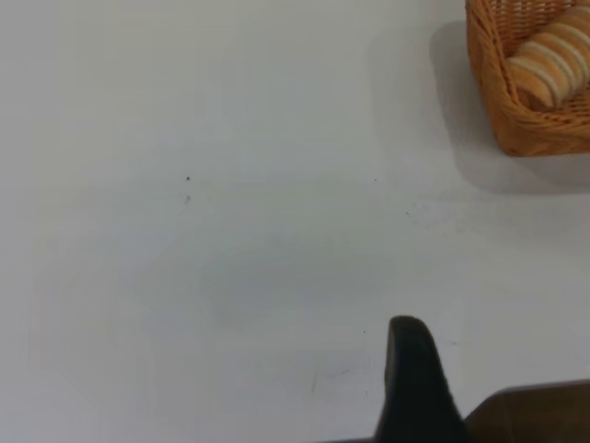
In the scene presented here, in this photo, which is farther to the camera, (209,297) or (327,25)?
(327,25)

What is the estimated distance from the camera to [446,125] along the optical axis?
521 millimetres

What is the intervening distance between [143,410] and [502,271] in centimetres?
29.4

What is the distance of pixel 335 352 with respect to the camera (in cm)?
42.5

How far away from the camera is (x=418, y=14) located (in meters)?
0.584

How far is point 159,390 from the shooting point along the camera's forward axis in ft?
1.354

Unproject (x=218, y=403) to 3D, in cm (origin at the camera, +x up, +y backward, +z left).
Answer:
(-12.6, -40.9, 5.9)

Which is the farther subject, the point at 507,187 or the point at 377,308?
the point at 507,187

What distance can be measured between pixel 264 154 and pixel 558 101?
25.3cm

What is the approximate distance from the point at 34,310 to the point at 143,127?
18.5 cm

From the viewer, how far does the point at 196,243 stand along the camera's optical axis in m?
0.466

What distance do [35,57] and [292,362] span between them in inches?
15.37

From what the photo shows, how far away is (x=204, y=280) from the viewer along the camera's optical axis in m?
0.451

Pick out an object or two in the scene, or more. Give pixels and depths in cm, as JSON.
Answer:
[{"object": "bread", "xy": [552, 64], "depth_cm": 47.4}]

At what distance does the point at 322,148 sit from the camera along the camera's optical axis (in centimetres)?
50.9

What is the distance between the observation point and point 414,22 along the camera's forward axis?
0.579 metres

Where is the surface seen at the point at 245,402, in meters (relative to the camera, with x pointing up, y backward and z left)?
(-0.126, -0.409, 0.040)

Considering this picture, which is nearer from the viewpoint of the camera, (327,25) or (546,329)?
(546,329)
